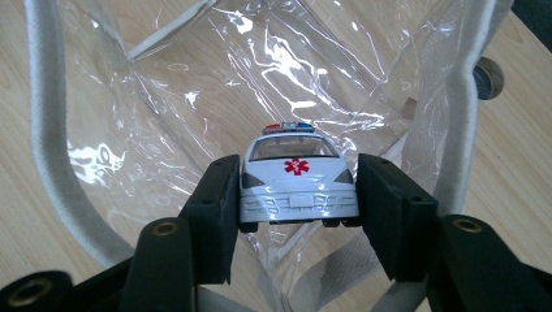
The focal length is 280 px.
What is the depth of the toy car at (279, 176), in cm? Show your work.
True size ≈ 3.6 cm
Endpoints: (241, 179), (348, 171)
Apparent size = √((348 − 241)² + (179 − 171)²) = 107 px
Depth = focal length × true size ÷ apparent size = 280 × 3.6 ÷ 107 = 9.4 cm
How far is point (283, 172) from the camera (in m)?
0.095
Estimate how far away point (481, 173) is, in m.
0.286
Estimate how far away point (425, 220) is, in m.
0.070
